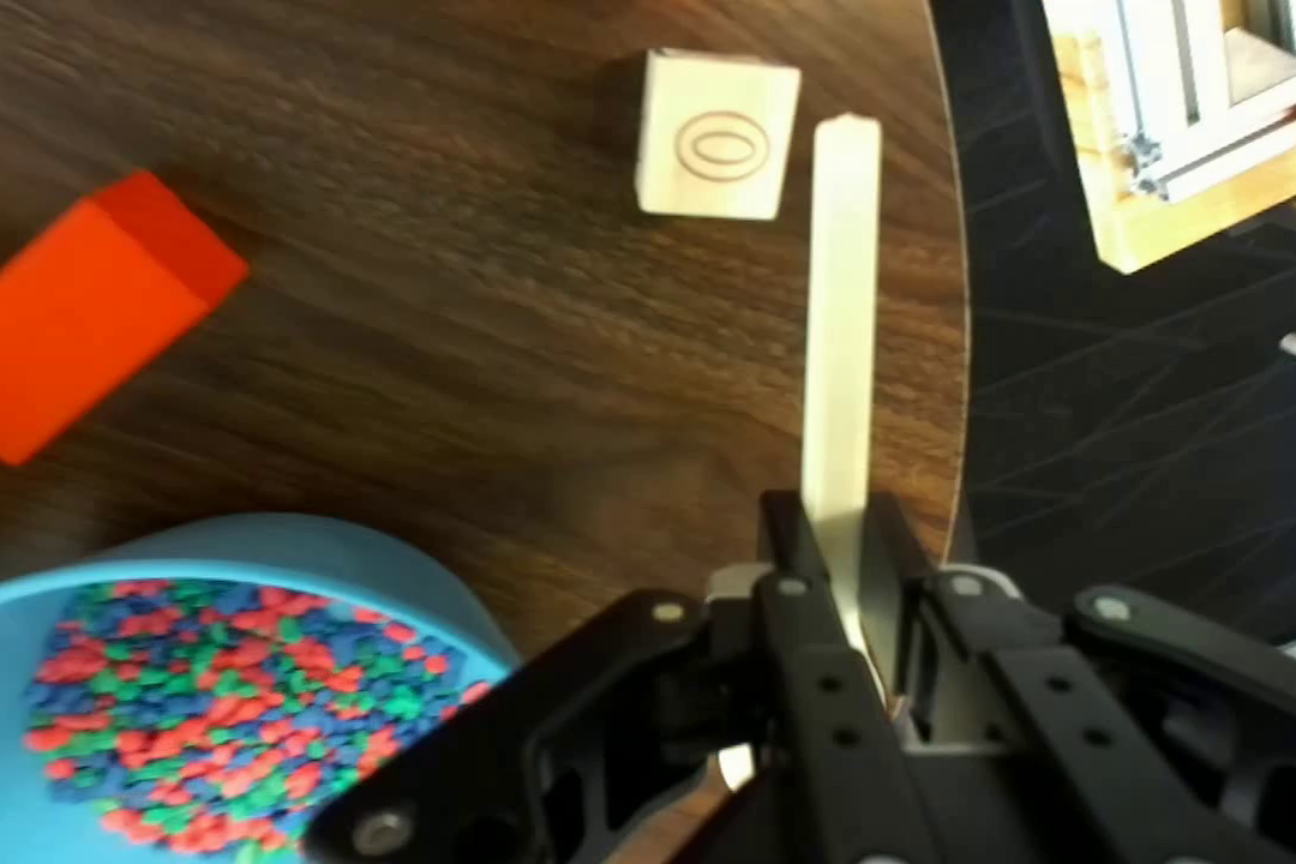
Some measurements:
Knock the red block located at [127, 268] into the wooden cube block located at [720, 100]: which way does the wooden cube block located at [720, 100] go on camera, left or right?
Right.
When a scanner sweeps this picture from top to bottom, does it reach the red block located at [127, 268] later than the wooden cube block located at [720, 100]?
Yes.
With only leftward moves allowed in the camera's view, which of the red block located at [127, 268] or the wooden cube block located at [720, 100] should be moved to close the gap between them?
The wooden cube block.
